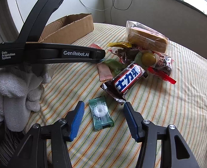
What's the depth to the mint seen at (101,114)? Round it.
12 cm

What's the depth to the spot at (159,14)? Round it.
40 cm

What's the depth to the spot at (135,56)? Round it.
16 cm

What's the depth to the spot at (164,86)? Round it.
14 cm

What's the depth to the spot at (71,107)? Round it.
13 cm

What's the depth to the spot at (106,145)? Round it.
10 cm

